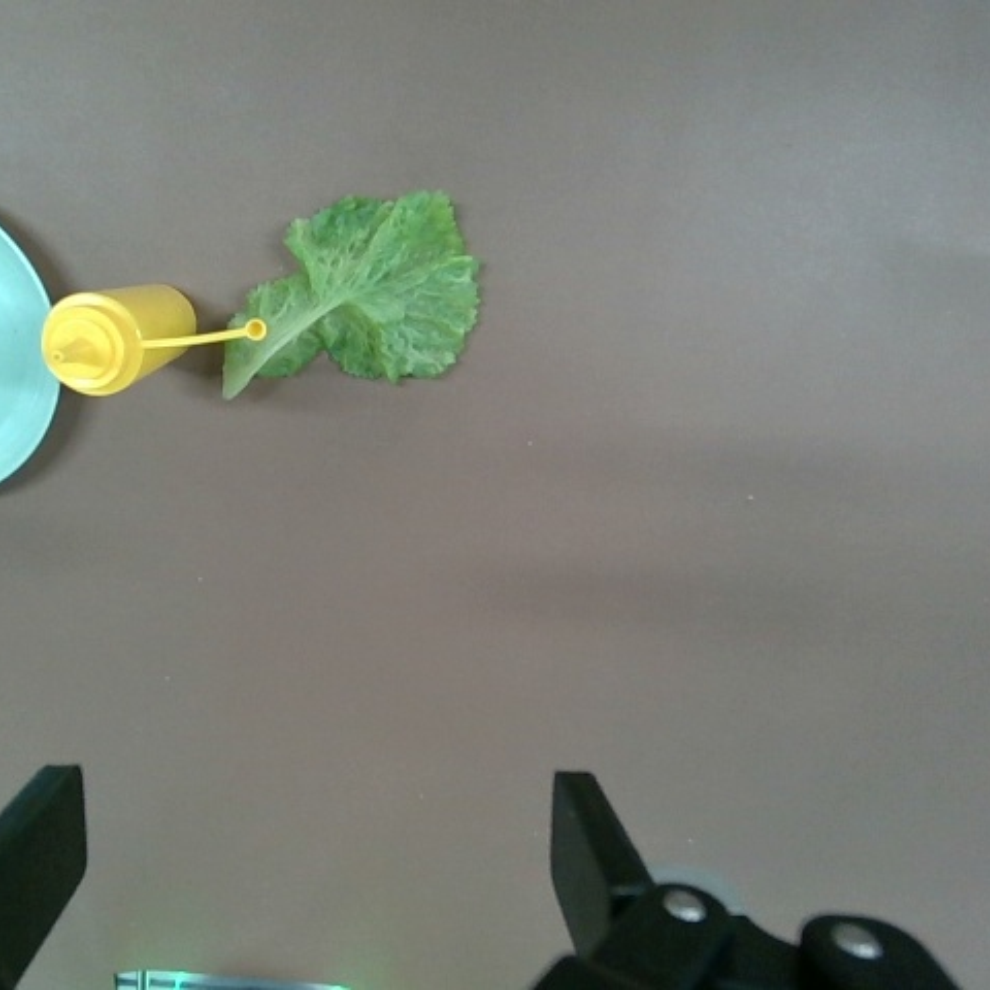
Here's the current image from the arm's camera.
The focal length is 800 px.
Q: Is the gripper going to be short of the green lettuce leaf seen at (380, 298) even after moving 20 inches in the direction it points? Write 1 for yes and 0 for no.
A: 0
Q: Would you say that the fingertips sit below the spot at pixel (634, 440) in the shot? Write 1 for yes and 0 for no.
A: 1
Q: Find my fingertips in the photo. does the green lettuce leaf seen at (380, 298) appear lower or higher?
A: higher
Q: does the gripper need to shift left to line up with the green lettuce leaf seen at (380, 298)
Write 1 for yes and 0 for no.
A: 0
